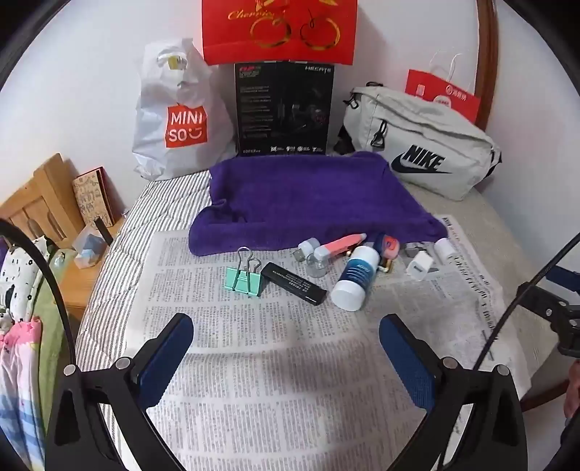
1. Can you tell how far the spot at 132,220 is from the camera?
34.4 cm.
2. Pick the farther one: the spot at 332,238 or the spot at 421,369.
The spot at 332,238.
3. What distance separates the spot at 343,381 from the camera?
17.9 cm.
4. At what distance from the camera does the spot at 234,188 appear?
38.2 cm.
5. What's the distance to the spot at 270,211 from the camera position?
34.5 cm.
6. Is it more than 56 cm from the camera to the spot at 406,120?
No.
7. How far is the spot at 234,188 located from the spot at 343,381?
34.4 cm.
